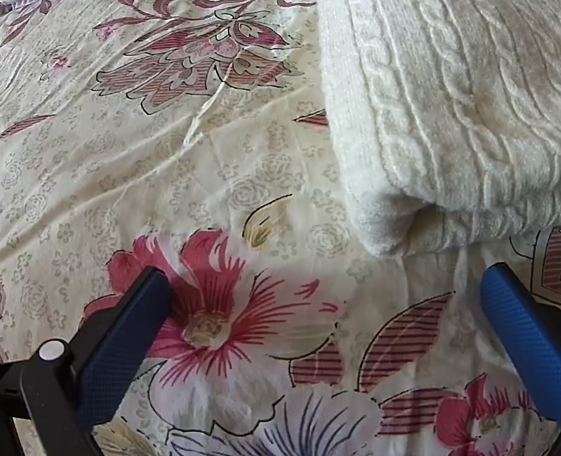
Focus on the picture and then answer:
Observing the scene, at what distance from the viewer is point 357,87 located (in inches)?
3.68

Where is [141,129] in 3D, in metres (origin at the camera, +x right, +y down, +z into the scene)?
(-0.061, -0.040, 0.149)

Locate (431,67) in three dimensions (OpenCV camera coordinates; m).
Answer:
(0.040, -0.042, 0.087)

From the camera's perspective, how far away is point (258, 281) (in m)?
0.110

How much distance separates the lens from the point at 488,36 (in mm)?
87

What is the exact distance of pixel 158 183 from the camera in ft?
0.432

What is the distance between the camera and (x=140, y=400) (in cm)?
9.7

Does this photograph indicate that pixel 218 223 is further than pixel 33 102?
No

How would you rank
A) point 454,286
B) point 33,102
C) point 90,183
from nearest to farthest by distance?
point 454,286 < point 90,183 < point 33,102

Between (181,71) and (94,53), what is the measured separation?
7.6 centimetres

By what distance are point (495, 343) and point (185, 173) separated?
0.388ft

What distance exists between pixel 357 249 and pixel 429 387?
0.154ft

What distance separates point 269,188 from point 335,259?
3.4 cm

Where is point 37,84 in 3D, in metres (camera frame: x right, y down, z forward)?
(-0.156, -0.080, 0.185)

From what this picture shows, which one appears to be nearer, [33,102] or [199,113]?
[199,113]

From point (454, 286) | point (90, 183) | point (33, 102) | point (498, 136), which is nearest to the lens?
point (498, 136)

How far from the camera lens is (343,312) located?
0.104m

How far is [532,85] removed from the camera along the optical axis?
82mm

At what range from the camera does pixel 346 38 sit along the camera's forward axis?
10.3cm

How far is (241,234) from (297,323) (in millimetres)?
34

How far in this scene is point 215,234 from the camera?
0.121m
